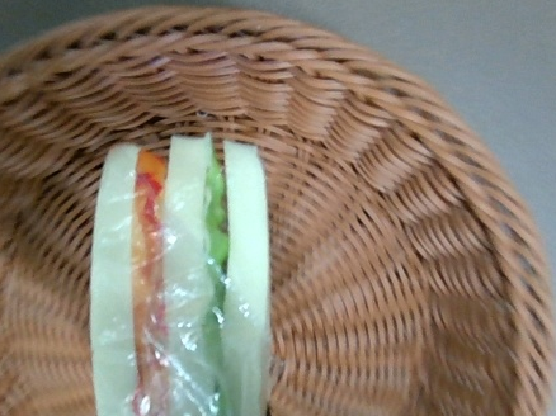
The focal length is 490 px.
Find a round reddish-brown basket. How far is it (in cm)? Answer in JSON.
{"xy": [397, 266], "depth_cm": 23.5}
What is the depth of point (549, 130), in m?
0.227
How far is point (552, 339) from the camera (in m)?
0.203
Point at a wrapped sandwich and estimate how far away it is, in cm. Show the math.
Position in the image: (182, 344)
Edges: (92, 345), (269, 345)
Apparent size = 269 − 92 = 177 px
Physical size ≈ 4.5 cm
Distance from the camera = focal length × physical size / apparent size = 490 × 4.5 / 177 = 12.5 cm
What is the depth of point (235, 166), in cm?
14.1
